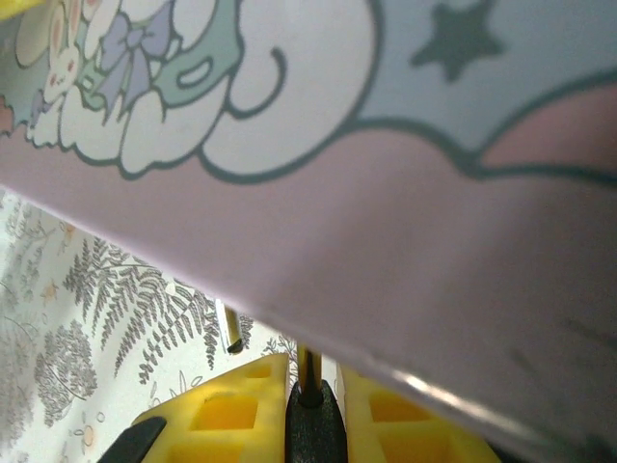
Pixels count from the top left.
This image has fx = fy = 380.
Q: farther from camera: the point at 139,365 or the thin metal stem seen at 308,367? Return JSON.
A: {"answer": "point at 139,365"}
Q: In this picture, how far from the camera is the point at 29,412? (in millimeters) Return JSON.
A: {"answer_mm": 219}
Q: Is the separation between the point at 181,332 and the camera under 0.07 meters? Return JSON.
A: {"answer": false}
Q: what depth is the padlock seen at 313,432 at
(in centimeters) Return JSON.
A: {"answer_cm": 7.3}
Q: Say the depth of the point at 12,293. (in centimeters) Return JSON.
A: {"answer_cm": 26.9}
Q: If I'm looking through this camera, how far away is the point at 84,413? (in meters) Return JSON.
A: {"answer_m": 0.183}
